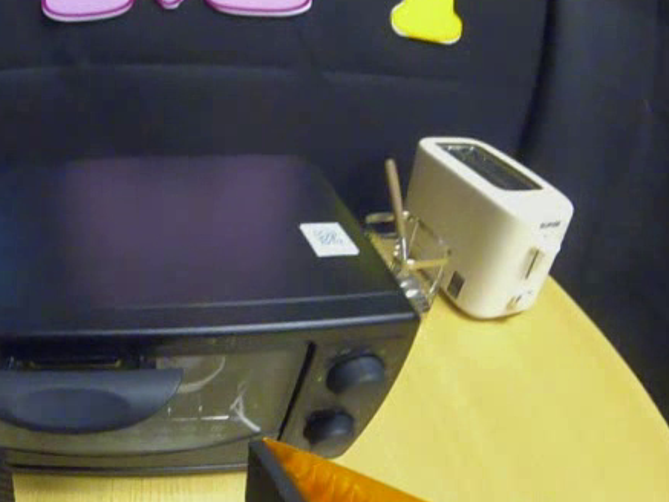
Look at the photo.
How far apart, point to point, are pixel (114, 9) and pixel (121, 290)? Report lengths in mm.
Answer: 501 mm
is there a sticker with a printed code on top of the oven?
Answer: yes, there's a white sticker with a printed code on top of the oven.
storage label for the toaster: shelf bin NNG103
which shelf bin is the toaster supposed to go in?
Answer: the toaster should go in shelf bin NNG103.
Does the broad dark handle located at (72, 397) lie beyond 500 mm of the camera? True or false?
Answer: False
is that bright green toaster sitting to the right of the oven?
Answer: there's a toaster to the right of the oven, but it's cream-white, not green.
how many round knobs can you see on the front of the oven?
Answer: there are two round knobs on the front of the oven.
